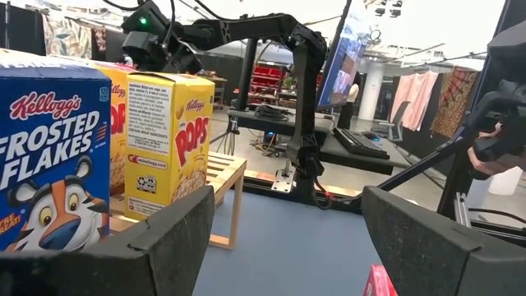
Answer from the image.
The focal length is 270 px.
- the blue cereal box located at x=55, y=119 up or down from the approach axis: up
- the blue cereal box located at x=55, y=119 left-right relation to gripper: left
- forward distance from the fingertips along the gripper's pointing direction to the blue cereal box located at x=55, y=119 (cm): 1.6
